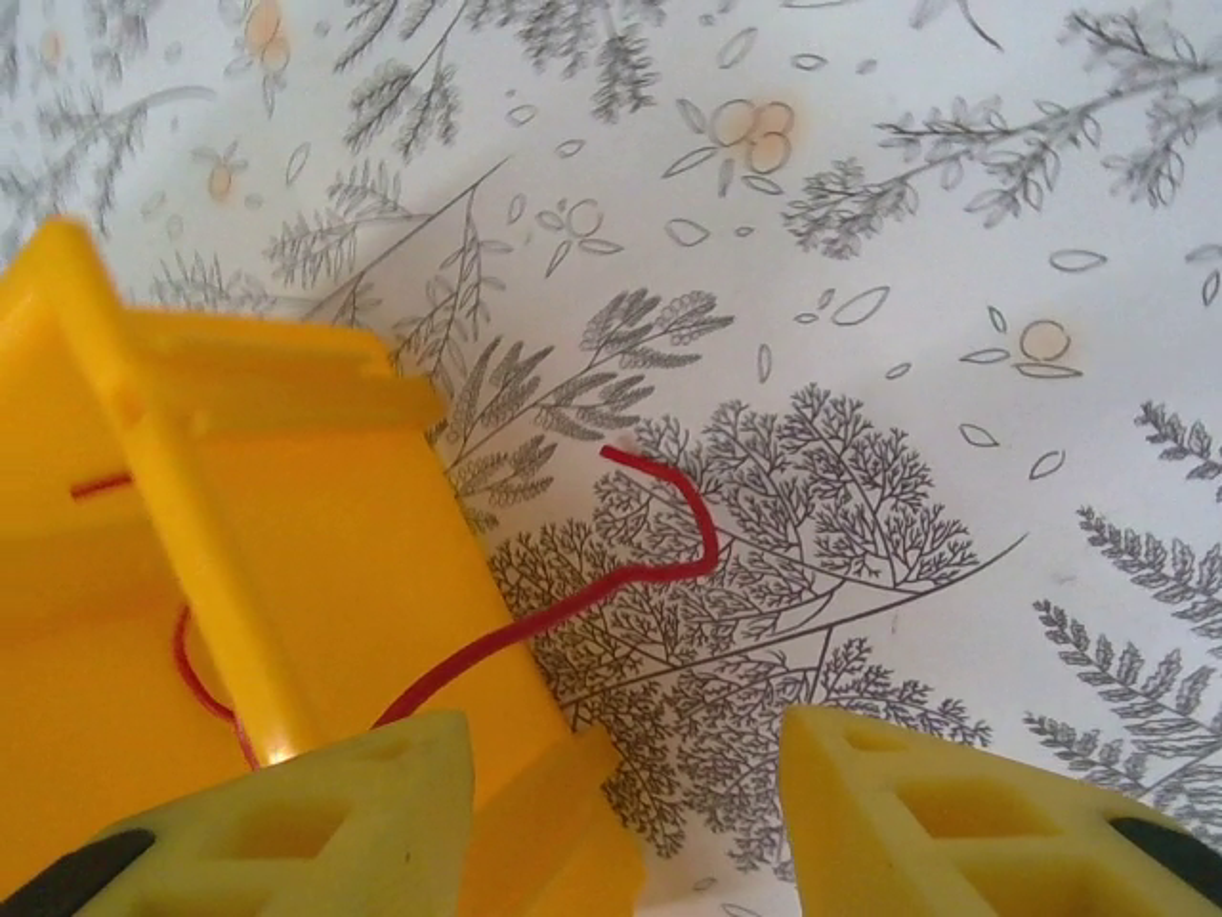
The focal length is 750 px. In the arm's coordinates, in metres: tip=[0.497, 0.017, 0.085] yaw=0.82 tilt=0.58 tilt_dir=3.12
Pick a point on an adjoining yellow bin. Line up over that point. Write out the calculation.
Adjoining yellow bin: pixel (287, 507)
Spot straight below the gripper: (751, 622)
Gap right in the picture ~ -0.066 m
Gap up in the picture ~ 0.028 m
Picture right, in the arm's axes = (cos(yaw), sin(yaw)) = (cos(0.82), sin(0.82)) = (0.682, 0.731)
Picture up, in the arm's axes = (-sin(yaw), cos(yaw)) = (-0.731, 0.682)
Move = gap right * picture right + gap up * picture up = -0.066 * (0.682, 0.731) + 0.028 * (-0.731, 0.682) = (-0.065, -0.029) m
Goal = tip + move = (0.497, 0.017) + (-0.065, -0.029) = (0.432, -0.012) m
Distance to move = sqrt((-0.065)**2 + (-0.029)**2) = 0.071 m
Lined up before moving (within 0.02 m)? 0.071 >= 0.02, so no
